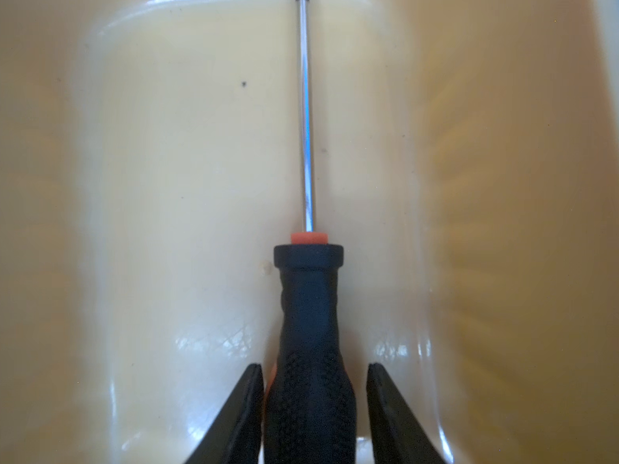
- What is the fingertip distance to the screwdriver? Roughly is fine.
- 2 cm
